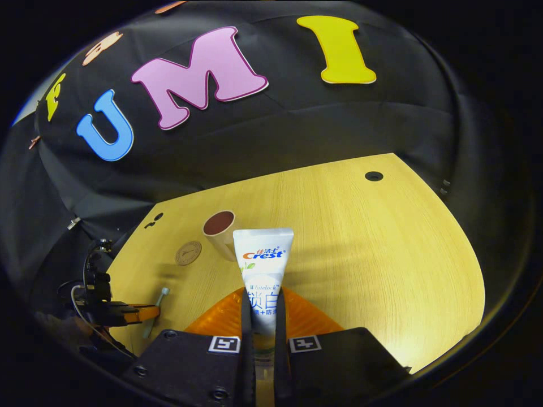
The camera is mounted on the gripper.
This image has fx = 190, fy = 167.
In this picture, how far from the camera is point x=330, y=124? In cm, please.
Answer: 47.4cm
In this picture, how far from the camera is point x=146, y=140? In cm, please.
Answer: 49.5cm
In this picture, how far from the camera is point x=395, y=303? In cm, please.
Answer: 18.5cm
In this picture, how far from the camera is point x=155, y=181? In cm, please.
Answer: 66.3cm
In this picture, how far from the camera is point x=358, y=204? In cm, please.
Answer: 39.2cm
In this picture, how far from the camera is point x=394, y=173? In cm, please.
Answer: 43.1cm
